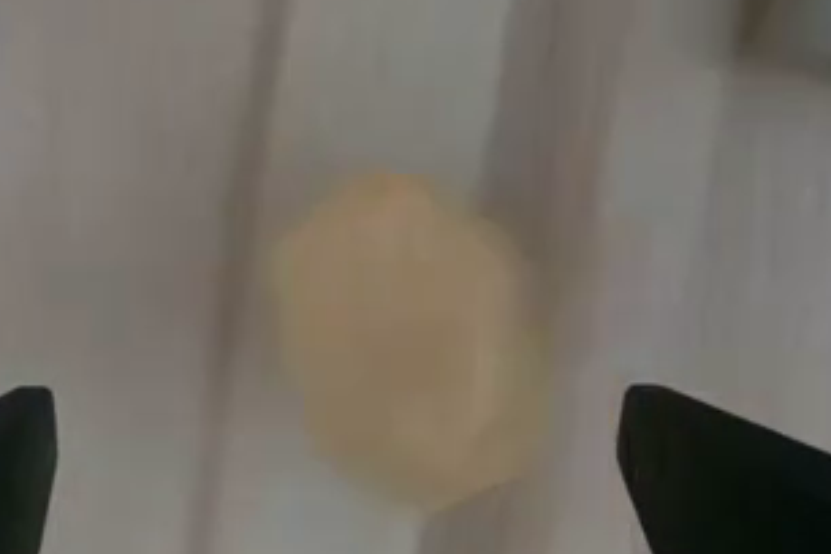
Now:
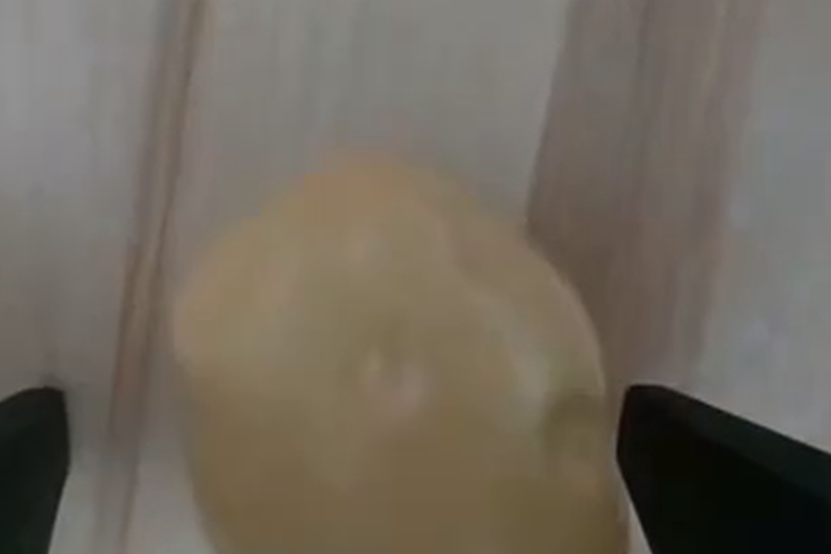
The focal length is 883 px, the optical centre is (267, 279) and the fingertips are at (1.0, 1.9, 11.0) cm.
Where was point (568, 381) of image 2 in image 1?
[518, 323]
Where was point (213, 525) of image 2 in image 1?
[290, 399]
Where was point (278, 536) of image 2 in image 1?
[330, 412]
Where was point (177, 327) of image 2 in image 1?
[264, 271]
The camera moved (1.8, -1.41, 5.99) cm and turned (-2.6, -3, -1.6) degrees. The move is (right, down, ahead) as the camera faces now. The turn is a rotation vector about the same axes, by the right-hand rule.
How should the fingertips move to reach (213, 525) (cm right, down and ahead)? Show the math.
Match in image 1: (290, 399)
Lens distortion: small
Corrected for the turn = (290, 399) rotated by (2.6, 3, 1.6) degrees = (333, 360)
Disparity in y = 360 - 525 = -165 px
Pixels from centre = 360 - 279 = 81 px
Depth = (focal length * move down - pixels from centre * move ahead) / disparity = (883 * (-1.41) - 81 * 5.99) / (-165) = (-1245.03 - 485.19) / (-165) = -1730.22 / (-165) = 10.5 cm
Right of the camera = (x - centre x) * depth / focal length = (213 - 267) * 10.5 / 883 = -0.6 cm
Down from the camera = (y - centre y) * depth / focal length = (525 - 279) * 10.5 / 883 = 2.9 cm
Offset = (right, down, depth) - fingertips = (-0.6, 2.9, 10.5) - (1.0, 1.9, 11.0) = (-1.6, 1.0, -0.5) cm
If I closed now, would that point be between the fingertips? yes
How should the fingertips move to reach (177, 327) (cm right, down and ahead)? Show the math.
Match in image 1: (264, 271)
Lens distortion: small
Corrected for the turn = (264, 271) rotated by (2.6, 3, 1.6) degrees = (311, 231)
Disparity in x = 311 - 177 = 134 px
Pixels from centre = 311 - 267 = 44 px
Depth = (focal length * move right - pixels from centre * move ahead) / disparity = (883 * 1.8 - 44 * 5.99) / 134 = (1589.4 - 263.56) / 134 = 1325.84 / 134 = 9.9 cm
Right of the camera = (x - centre x) * depth / focal length = (177 - 267) * 9.9 / 883 = -1.0 cm
Down from the camera = (y - centre y) * depth / focal length = (327 - 279) * 9.9 / 883 = 0.5 cm
Offset = (right, down, depth) - fingertips = (-1.0, 0.5, 9.9) - (1.0, 1.9, 11.0) = (-2.0, -1.4, -1.1) cm
If I closed now, would that point be between the fingertips? maybe
